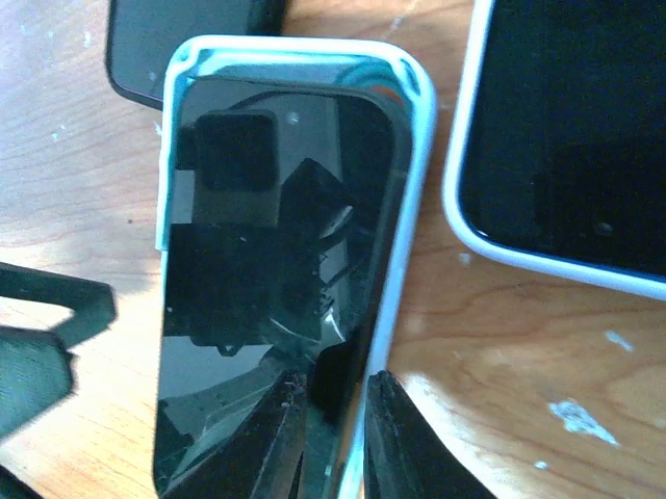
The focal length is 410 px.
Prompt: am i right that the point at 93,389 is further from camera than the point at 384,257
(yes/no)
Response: Yes

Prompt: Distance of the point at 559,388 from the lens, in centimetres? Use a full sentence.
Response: The picture puts the point at 559,388 at a depth of 8.8 centimeters.

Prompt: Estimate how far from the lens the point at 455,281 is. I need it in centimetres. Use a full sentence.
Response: The picture puts the point at 455,281 at a depth of 9.9 centimeters.

